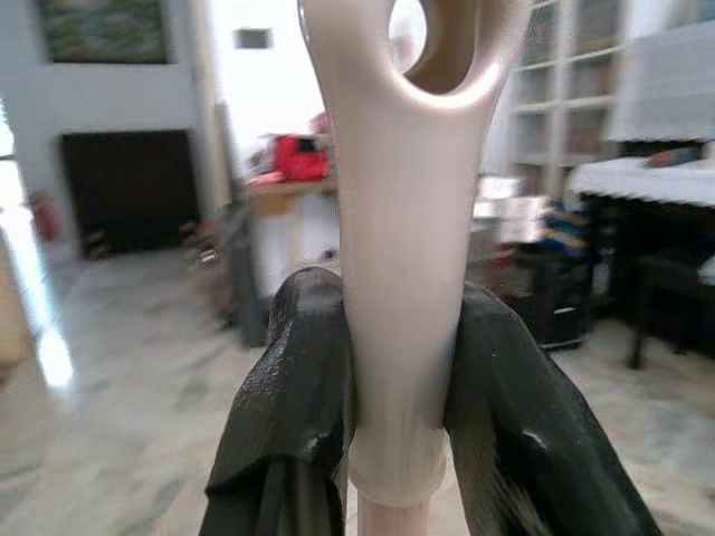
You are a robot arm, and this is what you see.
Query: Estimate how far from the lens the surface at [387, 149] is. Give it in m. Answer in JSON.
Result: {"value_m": 0.061}
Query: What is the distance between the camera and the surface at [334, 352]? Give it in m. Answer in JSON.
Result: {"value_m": 0.070}
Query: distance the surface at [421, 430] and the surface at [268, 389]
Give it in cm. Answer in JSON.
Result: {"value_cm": 3.6}
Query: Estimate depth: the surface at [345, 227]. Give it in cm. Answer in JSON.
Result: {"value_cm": 7.1}
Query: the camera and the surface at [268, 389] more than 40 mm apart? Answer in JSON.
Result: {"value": true}
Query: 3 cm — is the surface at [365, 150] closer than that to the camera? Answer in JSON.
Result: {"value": false}
